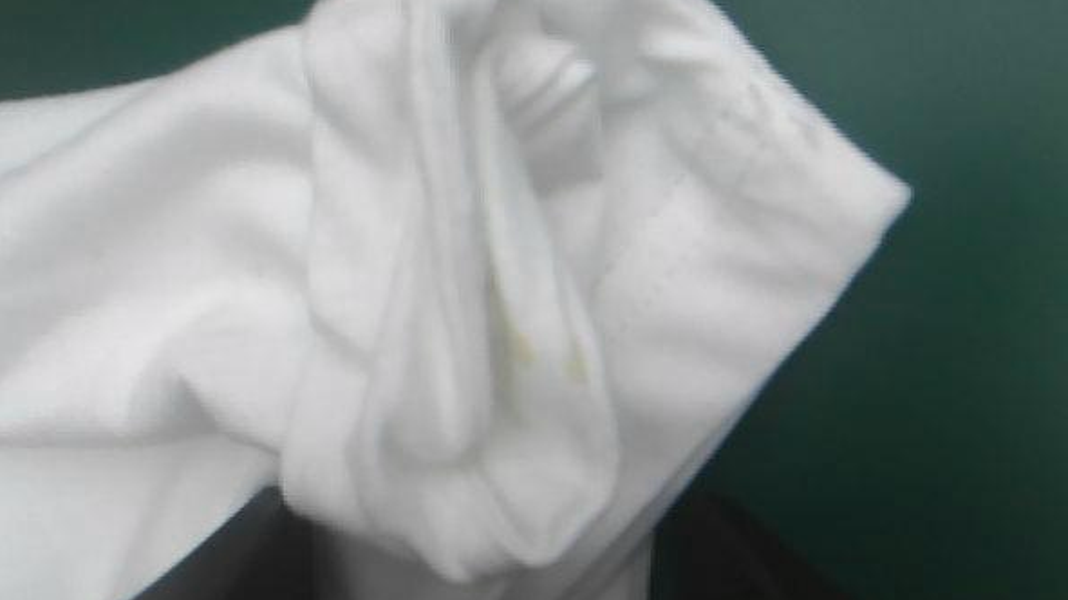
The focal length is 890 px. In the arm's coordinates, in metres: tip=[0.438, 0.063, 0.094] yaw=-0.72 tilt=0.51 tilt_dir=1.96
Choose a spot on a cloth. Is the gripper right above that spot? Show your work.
Cloth: at (450, 261)
Where the gripper would land: (497, 554)
Error right in the picture ≈ 0.007 m, after correcting for the viewing angle (in raw pixels, the point is left of the landing spot)
Error up in the picture ≈ 0.042 m
Picture right, in the arm's axes = (cos(yaw), sin(yaw)) = (cos(-0.72), sin(-0.72)) = (0.752, -0.659)
Picture up, in the arm's axes = (-sin(yaw), cos(yaw)) = (0.659, 0.752)
Move = error right × picture right + error up × picture up = 0.007 × (0.752, -0.659) + 0.042 × (0.659, 0.752) = (0.033, 0.027) m
Target = tip + move = (0.438, 0.063) + (0.033, 0.027) = (0.471, 0.090) m
Length of the move = √(0.033² + 0.027²) = 0.043 m
Lined up (within 0.02 m)? 0.043 ≥ 0.02, so no
